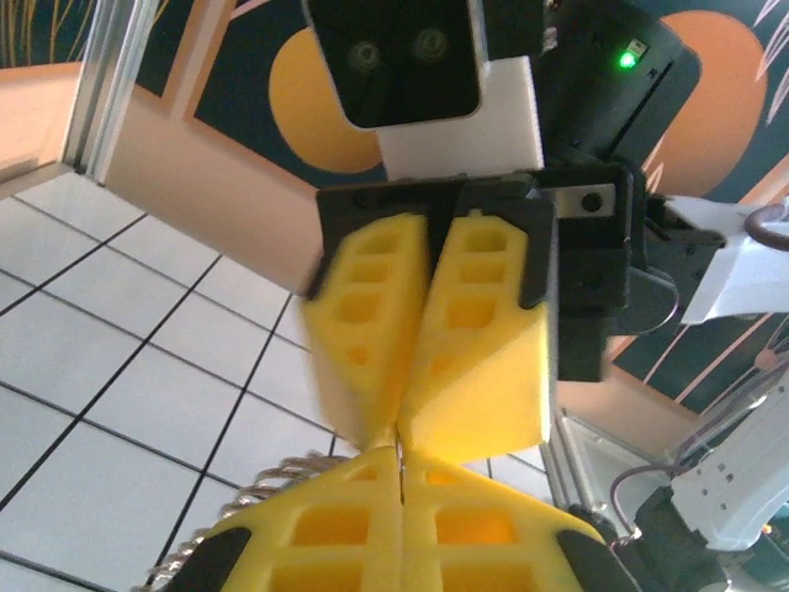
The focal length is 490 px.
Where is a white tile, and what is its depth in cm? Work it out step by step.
Position in the image: (94, 517)
Edges: (31, 481), (163, 538)
Apparent size = √((163 - 31)² + (538 - 481)²) = 144 px
Real size ≈ 9.2 cm
Depth = focal length × real size / apparent size = 490 × 9.2 / 144 = 31.3 cm
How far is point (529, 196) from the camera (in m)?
0.135
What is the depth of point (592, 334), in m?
0.154
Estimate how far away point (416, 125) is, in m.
0.146
